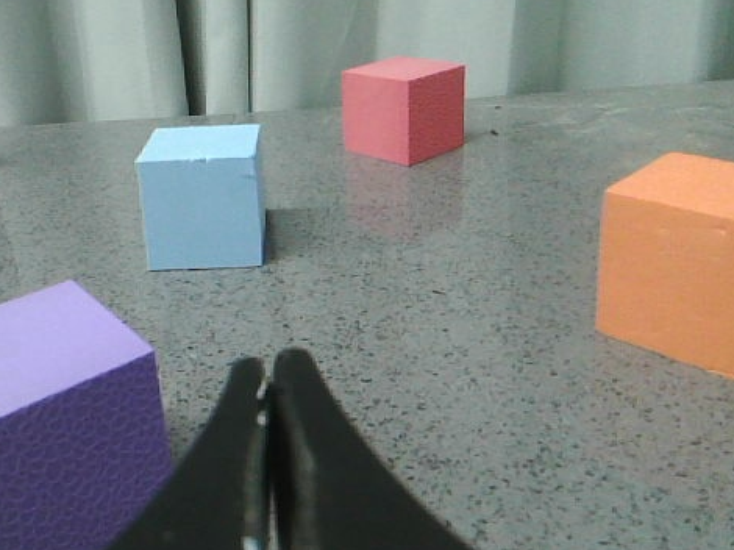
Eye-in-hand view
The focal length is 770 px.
[request] Between the orange cube at pixel (684, 224) and the purple cube at pixel (28, 407), which has the larger pixel column number, counting from the image's left edge: the purple cube at pixel (28, 407) or the orange cube at pixel (684, 224)?
[reply] the orange cube
[request] If I exchange the positions of the purple cube at pixel (28, 407) and the orange cube at pixel (684, 224), which way does the purple cube at pixel (28, 407) travel in this photo, left or right?
[reply] right
